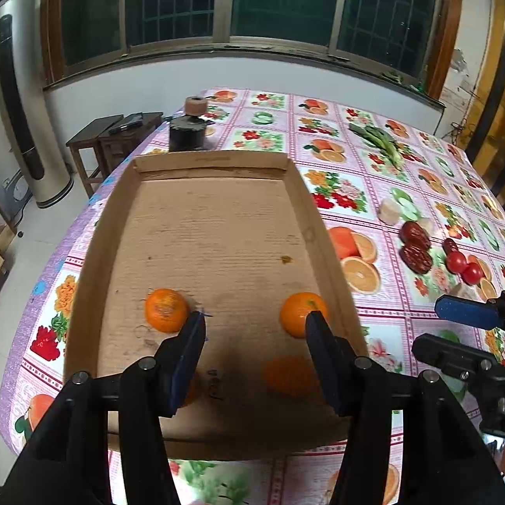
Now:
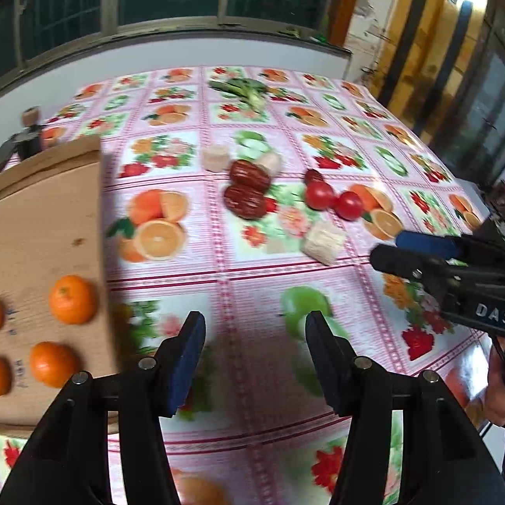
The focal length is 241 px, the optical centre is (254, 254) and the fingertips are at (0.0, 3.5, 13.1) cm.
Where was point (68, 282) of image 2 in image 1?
[312, 297]
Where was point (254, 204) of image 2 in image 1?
[427, 263]
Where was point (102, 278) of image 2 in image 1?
[335, 300]
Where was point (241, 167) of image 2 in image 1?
[415, 228]
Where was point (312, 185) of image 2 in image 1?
[453, 253]
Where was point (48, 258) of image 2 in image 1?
[249, 267]
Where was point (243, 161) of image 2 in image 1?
[414, 223]
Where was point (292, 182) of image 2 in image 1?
[436, 246]
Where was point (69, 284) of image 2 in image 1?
[314, 299]
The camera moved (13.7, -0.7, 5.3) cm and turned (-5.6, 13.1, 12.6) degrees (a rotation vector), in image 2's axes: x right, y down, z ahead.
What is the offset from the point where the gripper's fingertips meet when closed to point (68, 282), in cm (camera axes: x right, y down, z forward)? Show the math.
Match in image 1: (312, 297)
Lens distortion: too large to triangulate
Depth by eye ≈ 12.7 cm
Right of the camera ≈ -12.7 cm
Down from the camera ≈ 1.9 cm
Offset = (right, down, depth) − fingertips = (-12.7, 1.9, 12.7) − (0.0, 3.5, 13.1) = (-12.7, -1.6, -0.4) cm
Would the fingertips close on that exact spot? no
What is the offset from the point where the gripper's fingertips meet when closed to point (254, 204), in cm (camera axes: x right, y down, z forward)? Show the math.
Match in image 1: (427, 263)
Lens distortion: too large to triangulate
Depth by eye ≈ 20.5 cm
Right of the camera = (x − centre x) × depth ÷ focal length = (254 − 254) × 20.5 ÷ 241 = 0.0 cm
Down from the camera = (y − centre y) × depth ÷ focal length = (204 − 254) × 20.5 ÷ 241 = -4.3 cm
Offset = (right, down, depth) − fingertips = (0.0, -4.3, 20.5) − (0.0, 3.5, 13.1) = (0.0, -7.8, 7.4) cm
Would the fingertips close on that exact spot? no
